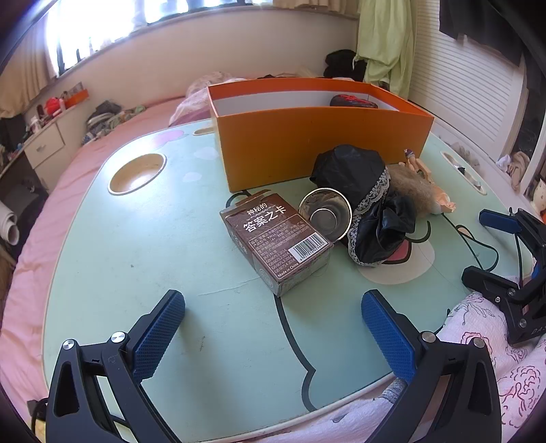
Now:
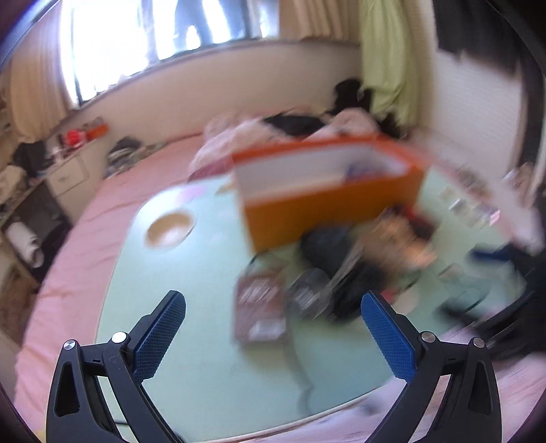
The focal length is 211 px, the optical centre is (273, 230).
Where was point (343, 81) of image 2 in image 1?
[336, 52]
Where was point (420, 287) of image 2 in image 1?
[434, 242]
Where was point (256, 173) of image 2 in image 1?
[240, 112]
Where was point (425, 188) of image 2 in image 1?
[424, 147]
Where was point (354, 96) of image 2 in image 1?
[347, 65]
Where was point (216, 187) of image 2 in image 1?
[193, 131]
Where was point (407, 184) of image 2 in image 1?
[412, 132]
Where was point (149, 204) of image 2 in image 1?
[119, 152]
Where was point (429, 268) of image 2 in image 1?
[440, 221]
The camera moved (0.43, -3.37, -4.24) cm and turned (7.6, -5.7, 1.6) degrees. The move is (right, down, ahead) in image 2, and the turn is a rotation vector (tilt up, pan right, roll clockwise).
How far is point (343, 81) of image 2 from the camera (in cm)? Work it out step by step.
Match in image 1: (336, 52)
Lens distortion: too large to triangulate
Depth by eye: about 108.9 cm
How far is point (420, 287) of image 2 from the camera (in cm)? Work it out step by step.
Match in image 1: (434, 242)
Lens distortion: too large to triangulate
Depth by eye: about 16.3 cm
